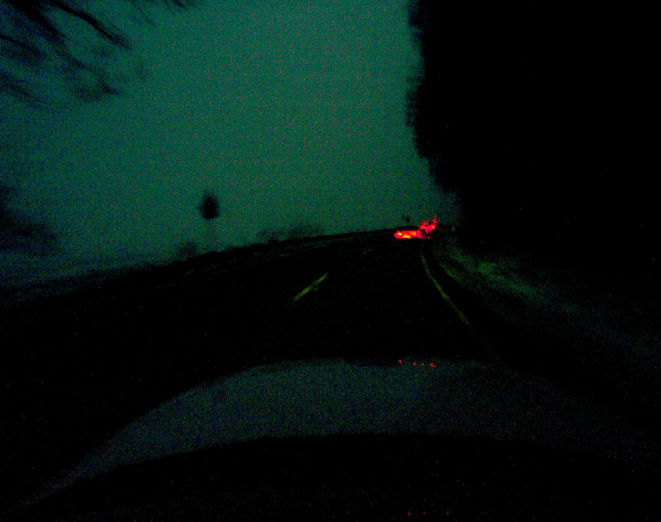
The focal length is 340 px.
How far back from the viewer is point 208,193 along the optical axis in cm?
1354

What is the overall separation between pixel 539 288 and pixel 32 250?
16.4 metres

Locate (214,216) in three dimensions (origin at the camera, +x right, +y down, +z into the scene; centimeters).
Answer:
(-429, -171, 1357)

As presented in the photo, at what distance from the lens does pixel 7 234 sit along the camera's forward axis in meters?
11.7

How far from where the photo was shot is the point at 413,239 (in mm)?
29088

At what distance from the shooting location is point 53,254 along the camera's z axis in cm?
1265

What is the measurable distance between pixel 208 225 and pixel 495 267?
1093 centimetres

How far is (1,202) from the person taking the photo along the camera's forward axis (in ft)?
33.6

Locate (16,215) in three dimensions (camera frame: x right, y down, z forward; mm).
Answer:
(-8559, -1294, 10505)

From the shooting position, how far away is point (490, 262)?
13271mm

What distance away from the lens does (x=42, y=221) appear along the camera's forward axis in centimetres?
1280

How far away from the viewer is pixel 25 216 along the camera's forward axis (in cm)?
1060

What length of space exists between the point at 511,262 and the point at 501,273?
1654 millimetres

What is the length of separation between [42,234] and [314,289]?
9335mm

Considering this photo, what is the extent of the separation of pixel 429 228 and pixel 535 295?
112ft

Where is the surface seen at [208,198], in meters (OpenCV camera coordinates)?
(-4.50, -2.38, 13.48)

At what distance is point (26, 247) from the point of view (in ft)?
37.3
